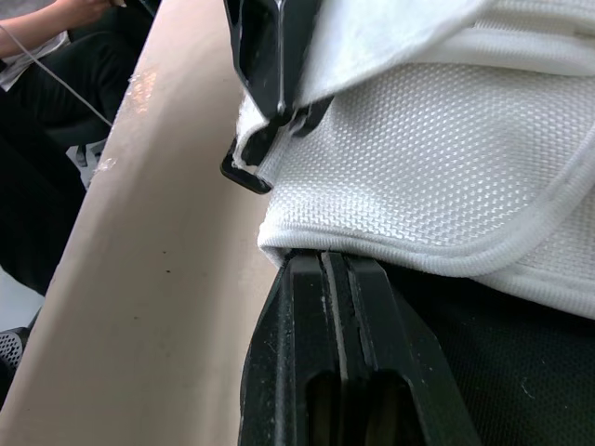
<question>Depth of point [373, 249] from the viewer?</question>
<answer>Around 0.080 m.</answer>
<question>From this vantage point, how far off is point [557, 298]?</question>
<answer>Around 0.078 m.</answer>
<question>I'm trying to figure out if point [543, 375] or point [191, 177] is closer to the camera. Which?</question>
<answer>Point [543, 375].</answer>
